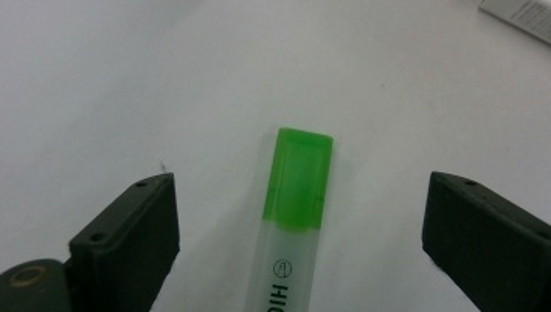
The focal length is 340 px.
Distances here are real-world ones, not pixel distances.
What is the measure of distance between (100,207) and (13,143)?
0.048 metres

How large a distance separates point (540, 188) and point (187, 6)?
0.621ft

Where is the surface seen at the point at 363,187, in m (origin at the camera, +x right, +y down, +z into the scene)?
(0.040, 0.014, 0.152)

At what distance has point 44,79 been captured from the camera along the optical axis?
15.3 cm

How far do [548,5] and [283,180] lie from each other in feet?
0.475

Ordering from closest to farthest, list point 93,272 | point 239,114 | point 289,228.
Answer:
point 93,272, point 289,228, point 239,114

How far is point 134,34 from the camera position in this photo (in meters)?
0.160

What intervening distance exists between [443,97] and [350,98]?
0.046m

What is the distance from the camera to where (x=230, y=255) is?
5.58 inches

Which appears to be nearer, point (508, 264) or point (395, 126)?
point (508, 264)

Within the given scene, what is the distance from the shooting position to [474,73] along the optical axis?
0.548 ft

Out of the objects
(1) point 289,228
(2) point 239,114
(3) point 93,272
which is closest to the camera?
(3) point 93,272

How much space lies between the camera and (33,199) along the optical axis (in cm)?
14.2

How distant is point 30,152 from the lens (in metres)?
0.146

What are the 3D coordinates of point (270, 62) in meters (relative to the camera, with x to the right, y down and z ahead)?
(-0.002, -0.044, 0.162)

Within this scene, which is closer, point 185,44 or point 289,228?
point 289,228

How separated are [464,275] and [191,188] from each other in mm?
107

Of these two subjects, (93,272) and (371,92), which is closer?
(93,272)

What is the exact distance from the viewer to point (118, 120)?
0.151 m

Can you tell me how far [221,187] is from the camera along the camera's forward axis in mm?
148

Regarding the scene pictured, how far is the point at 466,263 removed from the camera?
0.266ft

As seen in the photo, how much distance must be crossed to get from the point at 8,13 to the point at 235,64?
0.109 m

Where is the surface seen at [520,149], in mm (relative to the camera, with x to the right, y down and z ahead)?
(117, -3, 160)
